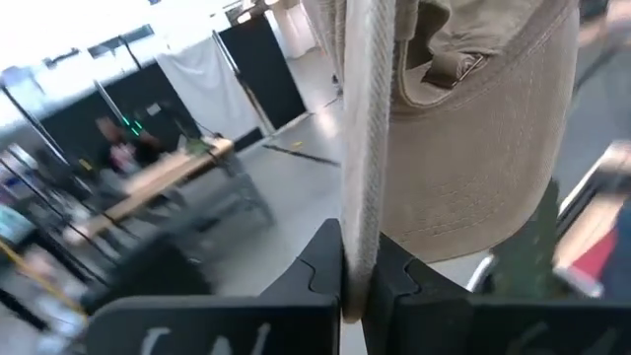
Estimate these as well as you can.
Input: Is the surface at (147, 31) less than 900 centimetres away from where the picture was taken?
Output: yes
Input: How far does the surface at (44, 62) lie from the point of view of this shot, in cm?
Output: Looks like 334.5 centimetres.
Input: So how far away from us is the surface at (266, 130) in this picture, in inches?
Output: The depth is 204.2 inches.
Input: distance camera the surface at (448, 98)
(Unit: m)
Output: Its depth is about 0.146 metres.
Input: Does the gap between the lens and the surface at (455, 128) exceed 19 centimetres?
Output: no
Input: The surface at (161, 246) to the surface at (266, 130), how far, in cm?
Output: Close to 333.5 centimetres.
